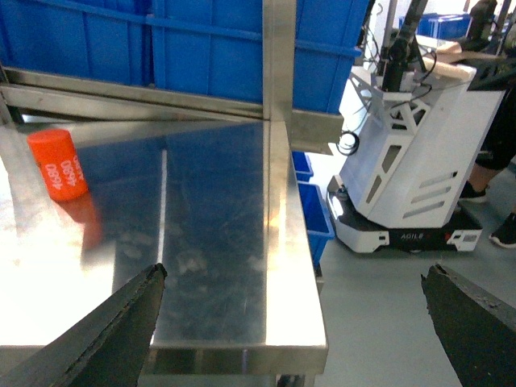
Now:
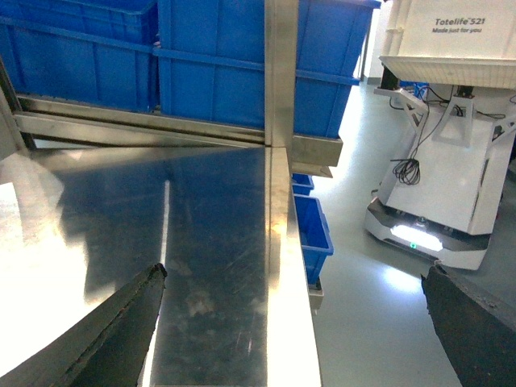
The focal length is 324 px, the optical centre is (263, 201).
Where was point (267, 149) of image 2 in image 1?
[265, 123]
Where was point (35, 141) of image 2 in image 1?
[23, 116]
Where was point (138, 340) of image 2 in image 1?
on the gripper
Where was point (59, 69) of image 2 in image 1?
[48, 41]
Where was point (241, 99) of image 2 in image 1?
[238, 72]
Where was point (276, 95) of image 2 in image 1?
[274, 64]
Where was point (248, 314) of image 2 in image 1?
[244, 271]
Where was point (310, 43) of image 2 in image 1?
[310, 10]
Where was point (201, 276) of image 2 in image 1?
[194, 236]
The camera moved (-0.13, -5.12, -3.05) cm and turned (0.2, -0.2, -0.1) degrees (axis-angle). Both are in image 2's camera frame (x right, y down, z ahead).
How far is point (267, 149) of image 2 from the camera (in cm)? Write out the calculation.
In image 1: (265, 123)
Lens distortion: small
With the camera's turn undone = (265, 123) rotated by (-0.2, 0.2, 0.1) degrees = (266, 124)
Disparity in y = 124 − 149 = -25 px
Pixels from centre = 124 − 201 = -77 px
Depth = (focal length × move down − pixels from centre × move ahead) ÷ disparity = (324 × (-5.12) − (-77) × (-3.05)) ÷ (-25) = (-1658.88 − 234.85) ÷ (-25) = -1893.73 ÷ (-25) = 75.7 cm
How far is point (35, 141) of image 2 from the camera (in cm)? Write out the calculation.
In image 1: (23, 116)
Lens distortion: small
With the camera's turn undone = (23, 116) rotated by (-0.2, 0.2, 0.1) degrees = (25, 117)
Disparity in y = 117 − 141 = -24 px
Pixels from centre = 117 − 201 = -84 px
Depth = (focal length × move down − pixels from centre × move ahead) ÷ disparity = (324 × (-5.12) − (-84) × (-3.05)) ÷ (-24) = (-1658.88 − 256.2) ÷ (-24) = -1915.08 ÷ (-24) = 79.8 cm
